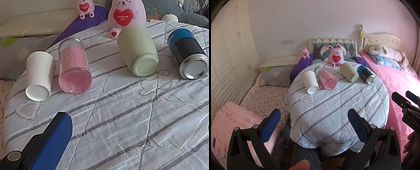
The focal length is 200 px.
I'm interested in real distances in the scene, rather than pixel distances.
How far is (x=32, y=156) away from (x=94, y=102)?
307 mm

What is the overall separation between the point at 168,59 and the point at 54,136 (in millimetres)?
392

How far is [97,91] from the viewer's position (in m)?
0.411

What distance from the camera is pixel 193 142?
0.271 m

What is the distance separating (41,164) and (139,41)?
0.359m

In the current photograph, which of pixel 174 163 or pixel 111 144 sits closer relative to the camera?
pixel 174 163

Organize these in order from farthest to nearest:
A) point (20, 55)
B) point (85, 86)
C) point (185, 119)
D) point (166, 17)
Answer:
point (20, 55) > point (166, 17) > point (85, 86) > point (185, 119)

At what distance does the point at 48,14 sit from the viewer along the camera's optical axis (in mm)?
1642

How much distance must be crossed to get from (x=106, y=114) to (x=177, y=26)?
0.361 m

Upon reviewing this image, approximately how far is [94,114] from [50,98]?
11.5cm

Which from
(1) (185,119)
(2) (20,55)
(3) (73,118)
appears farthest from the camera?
(2) (20,55)

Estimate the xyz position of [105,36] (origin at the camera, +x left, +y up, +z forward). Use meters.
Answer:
(-0.001, 0.143, 0.581)

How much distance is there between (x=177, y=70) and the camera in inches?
15.99

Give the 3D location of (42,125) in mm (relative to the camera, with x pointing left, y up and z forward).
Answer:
(119, -78, 365)

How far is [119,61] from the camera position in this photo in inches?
18.69

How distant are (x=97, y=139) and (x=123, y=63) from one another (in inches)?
8.17

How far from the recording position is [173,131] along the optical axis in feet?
0.969

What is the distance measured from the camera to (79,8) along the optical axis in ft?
3.562

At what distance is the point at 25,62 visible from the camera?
122.7 centimetres

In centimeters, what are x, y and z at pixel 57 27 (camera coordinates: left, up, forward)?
(35.3, 40.3, 137.5)

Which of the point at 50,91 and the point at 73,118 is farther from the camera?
the point at 50,91

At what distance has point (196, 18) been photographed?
2.959 feet

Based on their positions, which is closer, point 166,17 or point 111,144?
point 111,144
